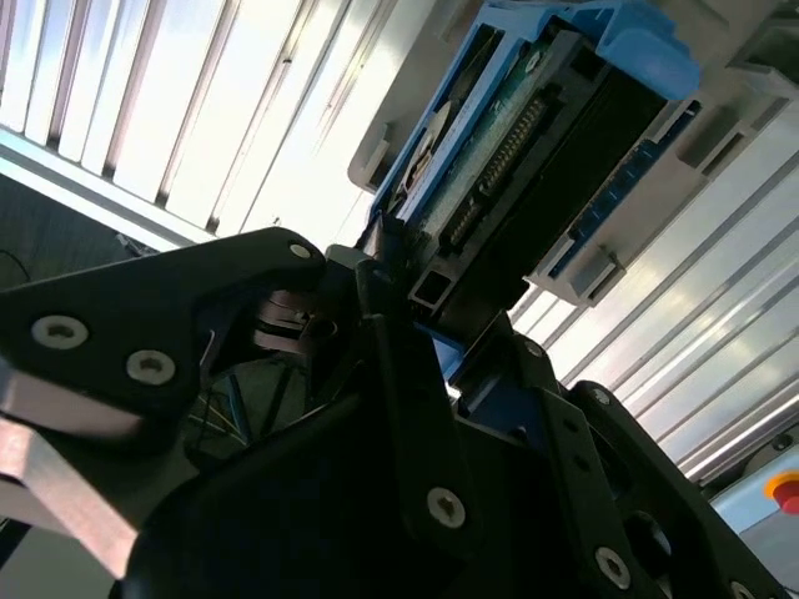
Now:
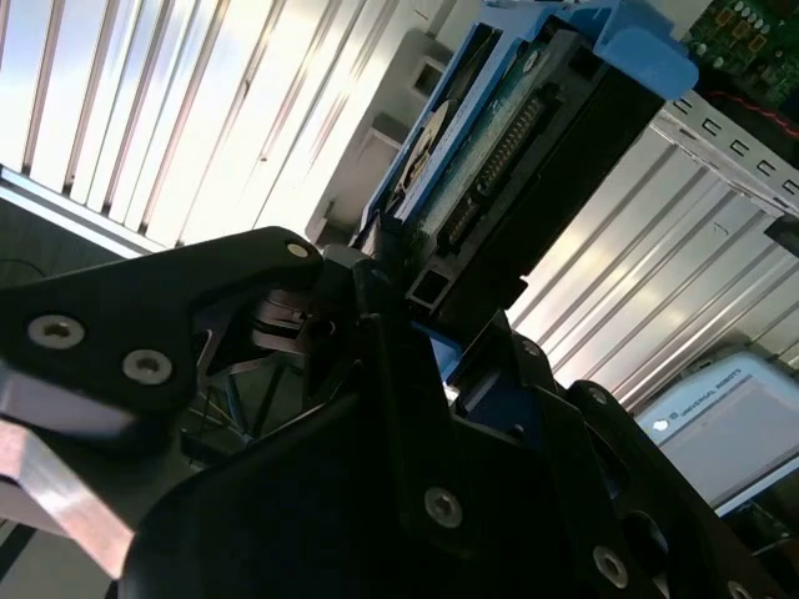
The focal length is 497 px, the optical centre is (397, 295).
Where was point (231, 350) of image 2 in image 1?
on the gripper
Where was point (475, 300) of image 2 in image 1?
moved
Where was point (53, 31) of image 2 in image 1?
out of view
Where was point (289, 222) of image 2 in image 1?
[323, 159]
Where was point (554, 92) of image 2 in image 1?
on the gripper
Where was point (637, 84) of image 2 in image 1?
on the gripper
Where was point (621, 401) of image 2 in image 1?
[768, 417]
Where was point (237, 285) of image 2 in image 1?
on the gripper
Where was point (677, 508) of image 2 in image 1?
on the gripper
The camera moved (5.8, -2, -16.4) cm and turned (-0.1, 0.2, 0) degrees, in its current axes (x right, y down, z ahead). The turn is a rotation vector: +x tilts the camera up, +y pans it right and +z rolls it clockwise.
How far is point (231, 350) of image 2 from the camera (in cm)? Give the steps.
Same point in image 1: it moves with the camera, so can't triangulate
Depth by eye ≈ 10.6 cm
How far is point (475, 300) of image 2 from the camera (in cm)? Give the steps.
Same point in image 1: it moved, so can't triangulate
Depth by eye ≈ 12.1 cm
